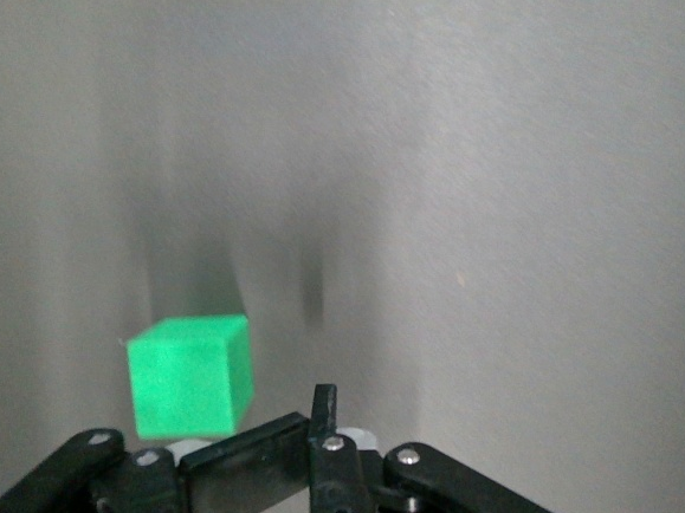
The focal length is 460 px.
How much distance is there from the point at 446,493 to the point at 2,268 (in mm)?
195

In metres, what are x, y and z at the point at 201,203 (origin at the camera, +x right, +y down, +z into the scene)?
(-0.058, -0.022, 0.188)

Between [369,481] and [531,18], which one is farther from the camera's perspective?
[531,18]

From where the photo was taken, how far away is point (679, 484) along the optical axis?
0.20 metres

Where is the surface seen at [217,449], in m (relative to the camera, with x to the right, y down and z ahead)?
(-0.032, 0.049, 0.115)

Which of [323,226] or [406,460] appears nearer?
[406,460]

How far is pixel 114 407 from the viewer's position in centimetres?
19.7

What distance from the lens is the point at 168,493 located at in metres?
0.10

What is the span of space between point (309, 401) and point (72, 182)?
0.435ft

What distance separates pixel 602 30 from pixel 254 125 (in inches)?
5.57

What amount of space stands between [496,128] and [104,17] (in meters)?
0.16

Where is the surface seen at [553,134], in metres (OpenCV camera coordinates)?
(0.084, -0.049, 0.182)

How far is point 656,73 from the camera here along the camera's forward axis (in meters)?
0.18

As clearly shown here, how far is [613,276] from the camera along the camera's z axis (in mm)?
188

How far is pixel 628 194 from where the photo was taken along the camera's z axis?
0.604ft

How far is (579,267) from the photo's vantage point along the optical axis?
188 mm

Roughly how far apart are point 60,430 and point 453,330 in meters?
0.18

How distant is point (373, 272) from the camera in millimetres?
190

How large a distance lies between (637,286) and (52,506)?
0.21 m

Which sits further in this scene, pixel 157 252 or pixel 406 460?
pixel 157 252

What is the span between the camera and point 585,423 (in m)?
0.20
